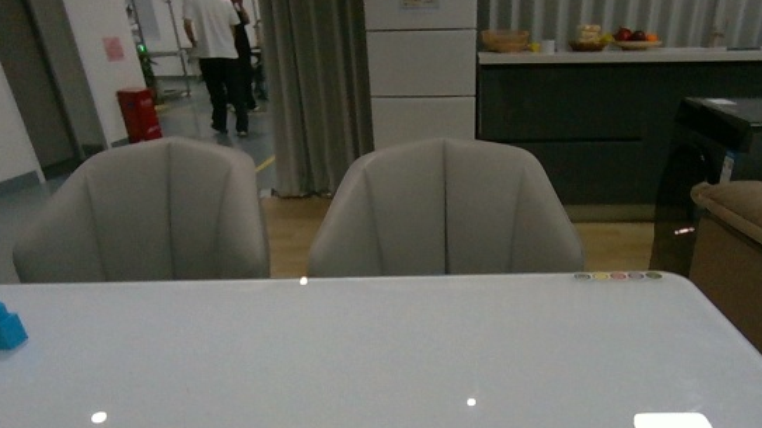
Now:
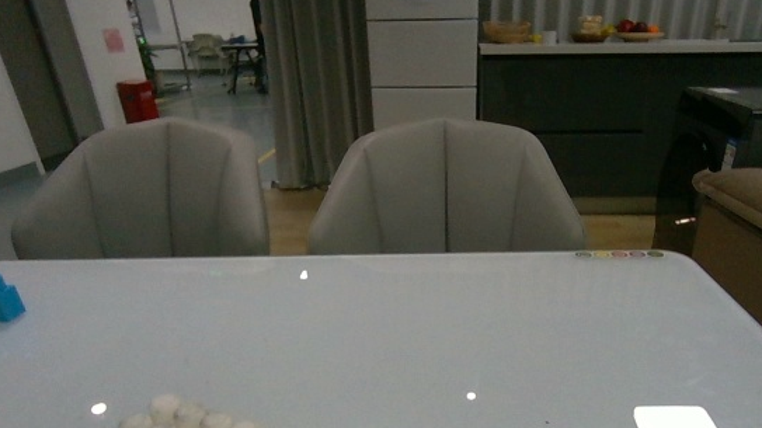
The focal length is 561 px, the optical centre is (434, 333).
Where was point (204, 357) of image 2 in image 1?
[205, 386]
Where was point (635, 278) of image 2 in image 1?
[633, 300]
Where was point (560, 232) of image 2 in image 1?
[559, 253]
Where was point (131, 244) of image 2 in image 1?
[132, 265]
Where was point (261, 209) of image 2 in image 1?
[261, 230]
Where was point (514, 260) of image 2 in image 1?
[513, 282]
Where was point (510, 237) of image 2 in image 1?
[509, 256]
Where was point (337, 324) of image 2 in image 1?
[337, 351]
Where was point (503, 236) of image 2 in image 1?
[502, 255]
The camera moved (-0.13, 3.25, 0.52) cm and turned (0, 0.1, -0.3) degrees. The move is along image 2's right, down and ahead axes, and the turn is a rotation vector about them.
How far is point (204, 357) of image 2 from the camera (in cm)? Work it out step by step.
Same point in image 1: (205, 386)
Lens distortion: small
Corrected for the turn = (205, 386) rotated by (0, -0.1, 0.3) degrees = (204, 385)
Parallax in y = 385 − 357 = 28 px
Pixels from centre = 385 − 333 = 52 px
Depth = (focal length × move down − pixels from centre × move ahead) / parallax = (561 × 3.25 − 52 × 0.52) / 28 = (1823.25 − 27.04) / 28 = 1796.21 / 28 = 64.2 cm
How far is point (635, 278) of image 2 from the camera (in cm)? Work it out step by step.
Same point in image 1: (633, 300)
Lens distortion: small
Corrected for the turn = (633, 300) rotated by (0, -0.1, 0.3) degrees = (632, 301)
Parallax in y = 301 − 278 = 23 px
Pixels from centre = 301 − 333 = -32 px
Depth = (focal length × move down − pixels from centre × move ahead) / parallax = (561 × 3.25 − (-32) × 0.52) / 23 = (1823.25 − (-16.64)) / 23 = 1839.89 / 23 = 80.0 cm
